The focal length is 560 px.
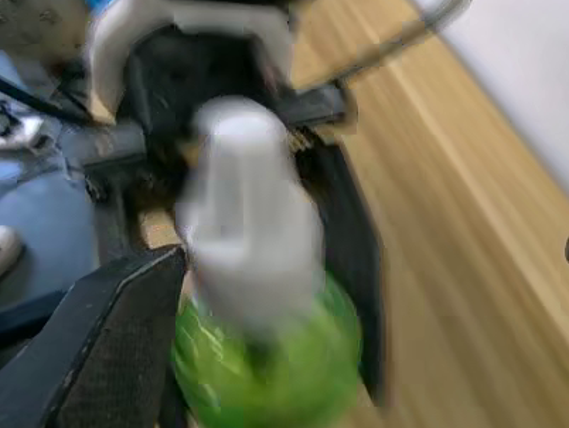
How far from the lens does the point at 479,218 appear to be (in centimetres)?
35.7

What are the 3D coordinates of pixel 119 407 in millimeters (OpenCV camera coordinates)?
(-21, 25, 74)

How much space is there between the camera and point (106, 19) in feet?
0.583

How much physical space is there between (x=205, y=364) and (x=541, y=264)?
0.271 metres

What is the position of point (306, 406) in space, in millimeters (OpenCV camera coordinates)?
(5, 43, 123)

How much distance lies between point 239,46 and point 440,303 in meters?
0.215

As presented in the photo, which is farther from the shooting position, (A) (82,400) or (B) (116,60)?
(B) (116,60)

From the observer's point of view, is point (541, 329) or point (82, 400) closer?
point (82, 400)

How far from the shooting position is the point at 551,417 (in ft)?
0.902

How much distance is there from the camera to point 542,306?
1.025 ft

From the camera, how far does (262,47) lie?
17.4 centimetres

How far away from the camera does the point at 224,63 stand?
6.61 inches

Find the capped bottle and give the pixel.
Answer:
(261, 345)

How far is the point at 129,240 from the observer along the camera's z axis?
15.9 cm

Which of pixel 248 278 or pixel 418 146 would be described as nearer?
pixel 248 278

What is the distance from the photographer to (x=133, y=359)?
0.079 meters

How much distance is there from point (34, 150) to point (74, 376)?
1376 mm

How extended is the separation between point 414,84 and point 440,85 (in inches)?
0.87
